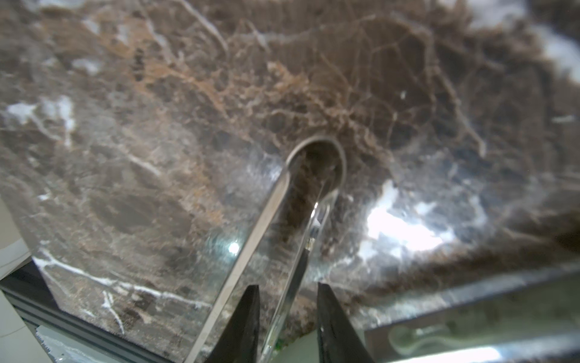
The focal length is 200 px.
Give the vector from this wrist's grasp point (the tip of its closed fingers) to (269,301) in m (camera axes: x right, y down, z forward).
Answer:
(-0.011, 0.019, 0.029)

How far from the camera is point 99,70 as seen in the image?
0.081m

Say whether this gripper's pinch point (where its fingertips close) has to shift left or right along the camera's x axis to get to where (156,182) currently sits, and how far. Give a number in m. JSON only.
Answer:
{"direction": "left", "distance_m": 0.066}

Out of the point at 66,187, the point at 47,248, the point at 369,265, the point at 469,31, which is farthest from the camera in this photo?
the point at 47,248

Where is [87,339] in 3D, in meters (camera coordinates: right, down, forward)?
(-0.222, 0.165, 0.224)

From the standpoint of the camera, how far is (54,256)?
16.2 cm

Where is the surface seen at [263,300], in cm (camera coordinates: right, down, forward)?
(-1.5, 6.9, 12.5)

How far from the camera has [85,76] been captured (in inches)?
3.30

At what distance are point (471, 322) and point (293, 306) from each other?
0.269ft

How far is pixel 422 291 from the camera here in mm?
94

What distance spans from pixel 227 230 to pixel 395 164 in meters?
0.083

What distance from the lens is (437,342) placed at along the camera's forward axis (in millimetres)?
81

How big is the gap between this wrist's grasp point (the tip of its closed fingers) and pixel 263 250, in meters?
0.023

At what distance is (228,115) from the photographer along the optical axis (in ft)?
0.255

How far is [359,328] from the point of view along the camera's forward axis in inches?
4.57

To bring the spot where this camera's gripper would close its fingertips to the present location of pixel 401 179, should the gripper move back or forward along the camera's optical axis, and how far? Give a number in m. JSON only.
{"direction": "back", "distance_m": 0.021}

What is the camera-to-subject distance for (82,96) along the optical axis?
8.8cm

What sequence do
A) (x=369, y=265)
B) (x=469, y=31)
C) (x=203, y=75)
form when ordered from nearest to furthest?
(x=469, y=31), (x=203, y=75), (x=369, y=265)

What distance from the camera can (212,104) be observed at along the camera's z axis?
3.04 inches

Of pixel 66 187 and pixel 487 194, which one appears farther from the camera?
pixel 66 187

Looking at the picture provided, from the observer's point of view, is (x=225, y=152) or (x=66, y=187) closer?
(x=225, y=152)

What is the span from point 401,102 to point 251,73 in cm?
5.0

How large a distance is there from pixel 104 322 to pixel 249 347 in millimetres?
229

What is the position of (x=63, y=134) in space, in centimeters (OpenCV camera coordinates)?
(-11.2, -2.2, 10.1)

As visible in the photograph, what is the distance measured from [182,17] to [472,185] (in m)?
0.110

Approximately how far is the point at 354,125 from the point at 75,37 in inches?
4.32
